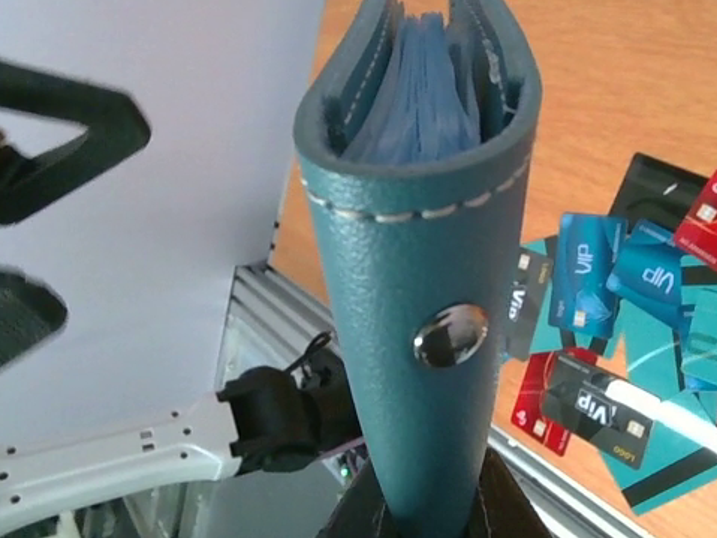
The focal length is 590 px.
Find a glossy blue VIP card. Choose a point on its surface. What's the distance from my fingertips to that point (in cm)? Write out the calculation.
Where the fingertips would meet: at (433, 476), depth ≈ 9.5 cm
Glossy blue VIP card: at (589, 242), depth ≈ 42.5 cm
Ahead = object depth - fingertip depth = 42.5 - 9.5 = 33.0 cm
Right of the fingertips ≈ 11.4 cm
Down from the fingertips ≈ -5.2 cm
Straight-line distance = sqrt(ahead^2 + right^2 + down^2) = sqrt(33.0^2 + 11.4^2 + (-5.2)^2) = 35.3 cm
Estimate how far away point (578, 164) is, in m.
0.434
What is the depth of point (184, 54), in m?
0.666
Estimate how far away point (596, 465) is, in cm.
41.8
